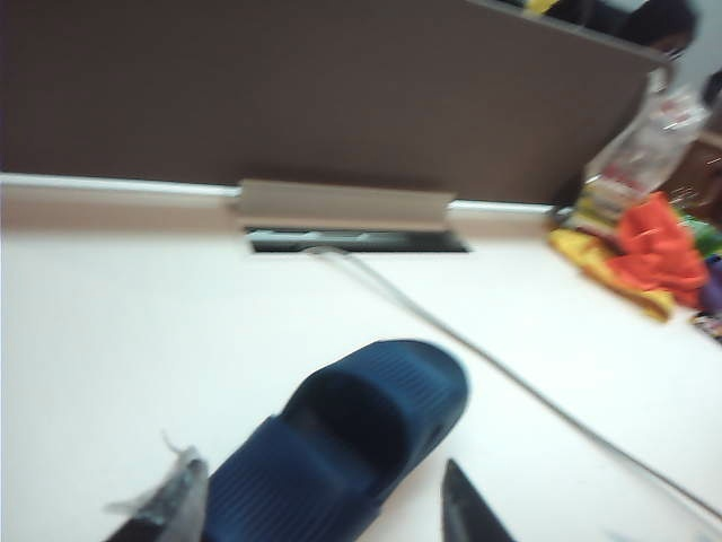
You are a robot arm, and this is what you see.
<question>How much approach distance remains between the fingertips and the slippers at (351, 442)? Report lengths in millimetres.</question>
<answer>Along where the gripper points, the separation between its tips and the slippers at (351, 442) is 212 millimetres.</answer>
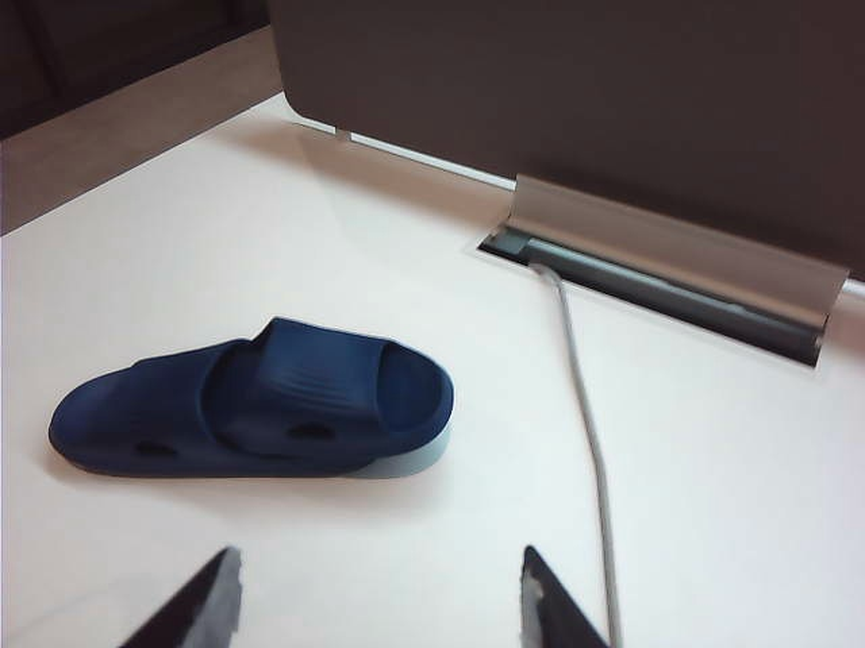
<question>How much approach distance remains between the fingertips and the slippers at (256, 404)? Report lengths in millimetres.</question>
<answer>Along where the gripper points, the separation between its tips and the slippers at (256, 404) is 285 millimetres.</answer>
